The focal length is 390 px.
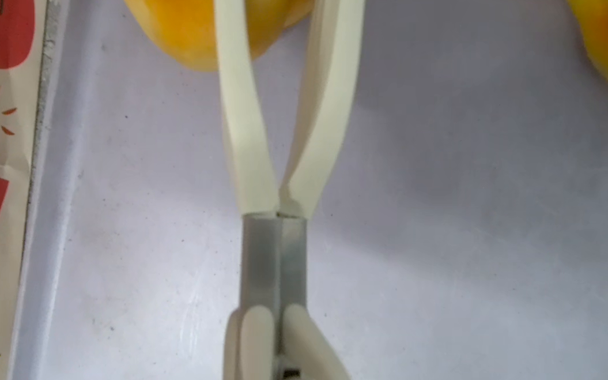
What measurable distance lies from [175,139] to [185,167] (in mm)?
11

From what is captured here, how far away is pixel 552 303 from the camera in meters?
0.15

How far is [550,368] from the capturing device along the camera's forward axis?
158 millimetres

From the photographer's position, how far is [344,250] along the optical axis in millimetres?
156

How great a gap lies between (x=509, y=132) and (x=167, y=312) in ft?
0.50

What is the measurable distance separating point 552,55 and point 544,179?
0.04 meters

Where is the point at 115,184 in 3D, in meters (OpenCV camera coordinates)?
(-0.080, -0.002, 0.157)

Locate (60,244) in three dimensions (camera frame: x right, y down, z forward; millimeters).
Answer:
(-108, 23, 161)

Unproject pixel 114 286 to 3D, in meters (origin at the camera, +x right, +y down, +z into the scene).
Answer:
(-0.085, 0.040, 0.163)

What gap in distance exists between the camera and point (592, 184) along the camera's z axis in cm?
14.9

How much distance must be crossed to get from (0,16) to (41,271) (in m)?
0.10

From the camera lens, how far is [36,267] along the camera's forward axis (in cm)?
16.0

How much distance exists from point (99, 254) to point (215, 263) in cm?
5.2

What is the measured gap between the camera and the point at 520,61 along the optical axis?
14.5 centimetres

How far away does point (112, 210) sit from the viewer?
15.8 cm

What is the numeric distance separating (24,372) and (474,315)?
20.2cm

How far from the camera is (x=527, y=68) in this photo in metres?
0.14

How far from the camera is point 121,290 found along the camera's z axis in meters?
0.16
